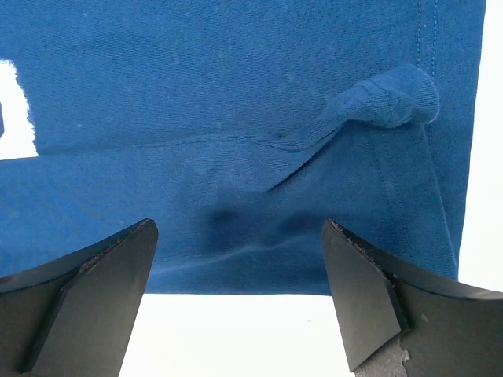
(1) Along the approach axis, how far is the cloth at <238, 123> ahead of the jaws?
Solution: 5.7 cm from the fingertips.
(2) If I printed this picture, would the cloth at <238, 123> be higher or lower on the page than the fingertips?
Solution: The cloth at <238, 123> is higher in the picture.
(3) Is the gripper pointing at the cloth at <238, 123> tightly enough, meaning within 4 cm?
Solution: yes
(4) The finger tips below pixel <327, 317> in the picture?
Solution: No.
